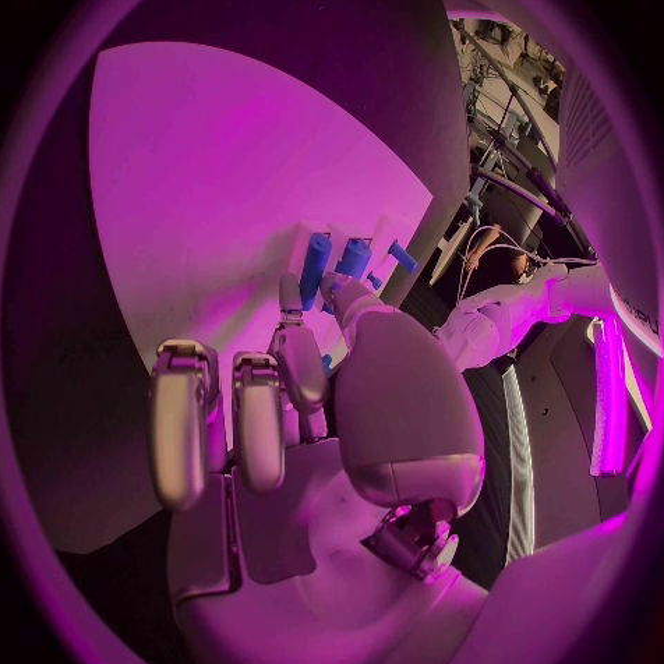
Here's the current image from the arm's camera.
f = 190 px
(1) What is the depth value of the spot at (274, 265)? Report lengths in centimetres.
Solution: around 12.3 centimetres
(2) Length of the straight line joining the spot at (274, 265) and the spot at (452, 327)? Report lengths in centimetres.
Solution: around 35.8 centimetres
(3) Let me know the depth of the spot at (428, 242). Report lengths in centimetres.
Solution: around 46.2 centimetres
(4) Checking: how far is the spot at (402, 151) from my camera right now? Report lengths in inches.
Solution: around 5.6 inches
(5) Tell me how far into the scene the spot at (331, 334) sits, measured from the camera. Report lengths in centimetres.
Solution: around 29.8 centimetres
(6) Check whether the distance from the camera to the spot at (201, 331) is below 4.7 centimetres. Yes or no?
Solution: no
